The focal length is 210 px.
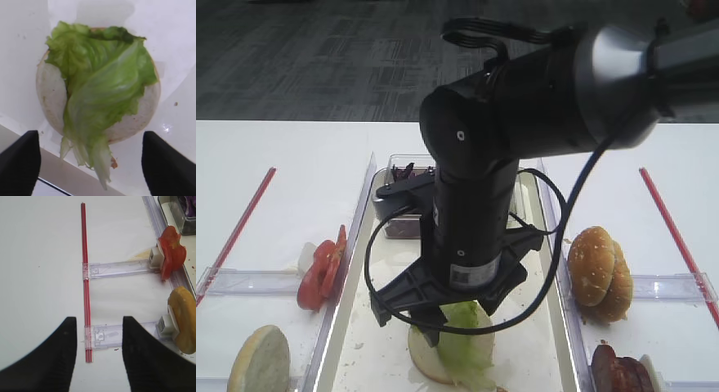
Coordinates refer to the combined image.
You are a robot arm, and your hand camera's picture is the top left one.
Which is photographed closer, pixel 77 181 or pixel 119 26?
pixel 119 26

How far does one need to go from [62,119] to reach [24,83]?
0.141 ft

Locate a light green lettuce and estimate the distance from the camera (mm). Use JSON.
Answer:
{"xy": [99, 91], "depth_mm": 131}

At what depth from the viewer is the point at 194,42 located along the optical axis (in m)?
0.154

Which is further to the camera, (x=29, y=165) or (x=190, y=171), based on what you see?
(x=29, y=165)

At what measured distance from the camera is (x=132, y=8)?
14.7cm

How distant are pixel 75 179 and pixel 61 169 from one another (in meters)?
0.016

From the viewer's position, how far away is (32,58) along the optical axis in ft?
0.537

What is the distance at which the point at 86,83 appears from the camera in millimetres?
133

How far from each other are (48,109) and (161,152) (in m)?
0.101

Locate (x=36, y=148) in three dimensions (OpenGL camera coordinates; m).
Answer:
(-0.033, -0.027, -0.113)

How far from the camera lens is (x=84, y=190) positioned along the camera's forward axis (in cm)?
19.6

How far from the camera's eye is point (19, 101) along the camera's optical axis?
17.9 centimetres

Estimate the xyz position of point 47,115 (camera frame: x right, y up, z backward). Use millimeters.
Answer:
(-41, -14, -171)

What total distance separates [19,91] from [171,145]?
0.454 feet

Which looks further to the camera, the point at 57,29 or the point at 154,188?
the point at 57,29

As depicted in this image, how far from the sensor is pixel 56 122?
0.565 ft

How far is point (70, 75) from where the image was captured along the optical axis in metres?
0.145
